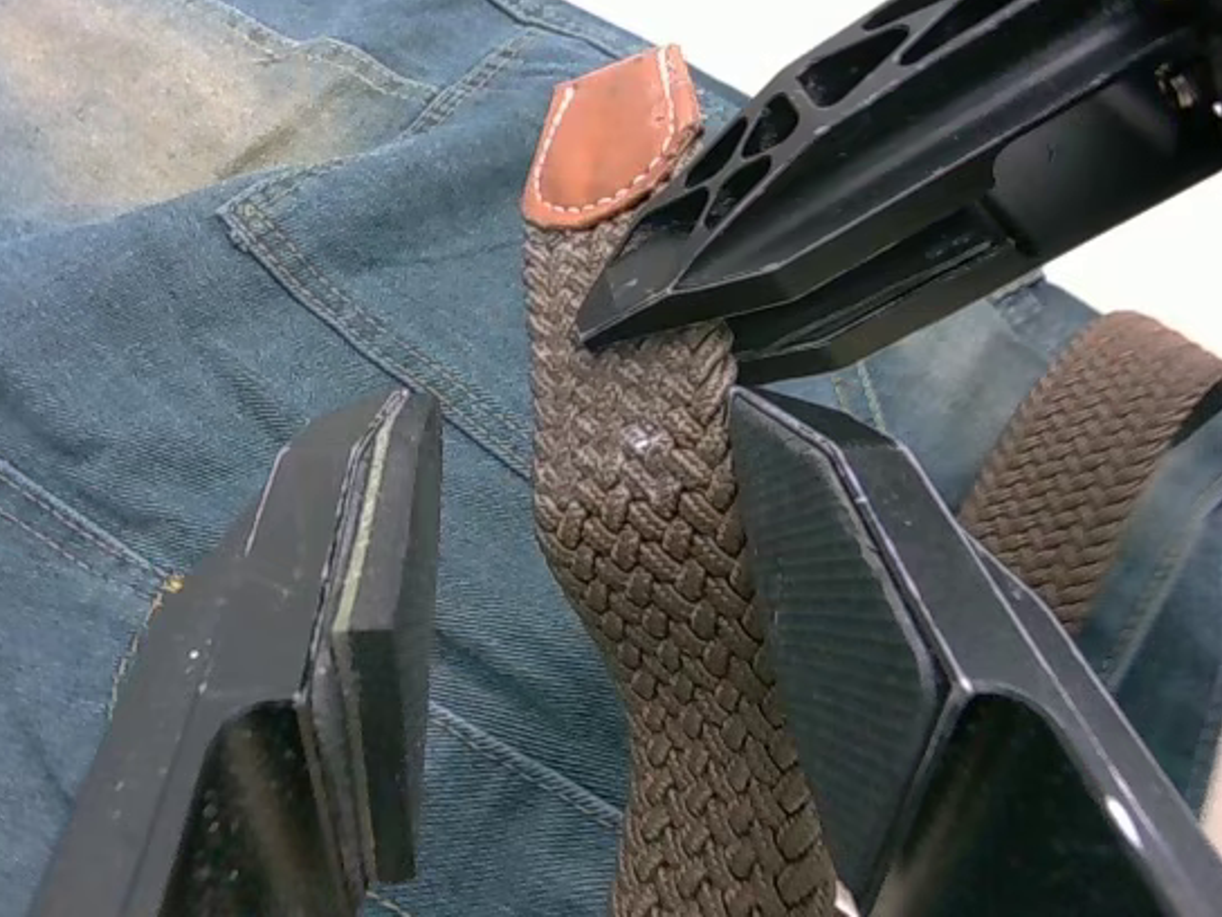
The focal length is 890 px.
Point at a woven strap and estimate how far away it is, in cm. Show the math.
Location: (1065, 477)
Opposite edges: (1020, 406), (1143, 493)
Size in pixels = √((1143 - 1020)² + (493 - 406)²) = 151 px
Actual size ≈ 3.1 cm
Distance = focal length · actual size / size in pixels = 890 · 3.1 / 151 = 18.3 cm
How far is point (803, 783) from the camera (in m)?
0.090
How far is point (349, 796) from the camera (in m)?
0.064
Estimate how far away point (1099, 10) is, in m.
0.093
